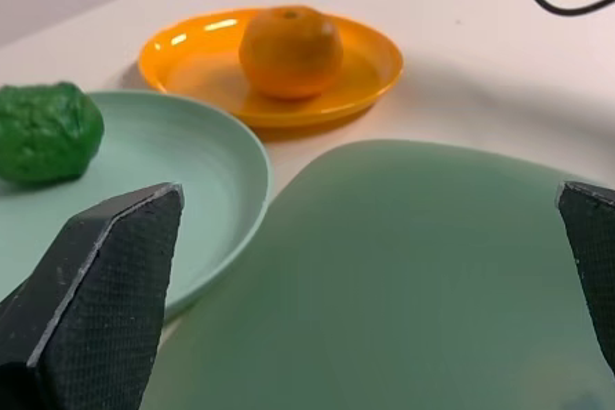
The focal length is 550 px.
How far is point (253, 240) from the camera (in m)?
0.263
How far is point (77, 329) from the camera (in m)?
0.063
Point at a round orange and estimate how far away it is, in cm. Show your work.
Location: (290, 51)
Opposite edges: (239, 53), (344, 53)
Size in the image = 344 - 239 = 105 px
Physical size ≈ 7.2 cm
Depth = focal length * physical size / size in the image = 550 * 7.2 / 105 = 37.7 cm
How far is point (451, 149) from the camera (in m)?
0.340
